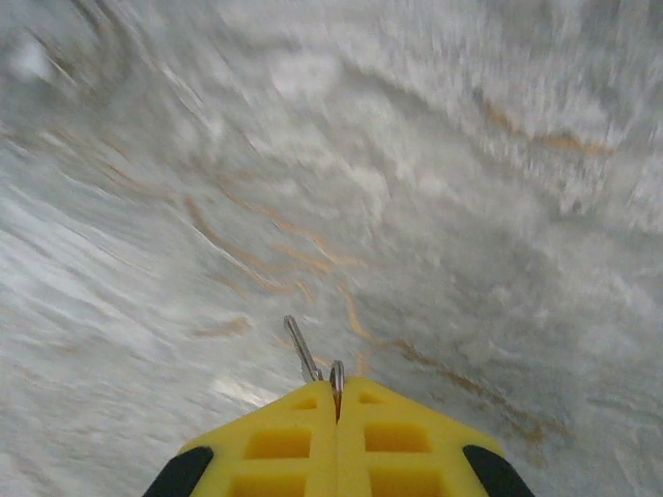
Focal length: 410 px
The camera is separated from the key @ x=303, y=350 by 5.2 inches.
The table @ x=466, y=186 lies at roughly 4.6 inches from the camera.
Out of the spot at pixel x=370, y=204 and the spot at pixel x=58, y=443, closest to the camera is the spot at pixel x=370, y=204.
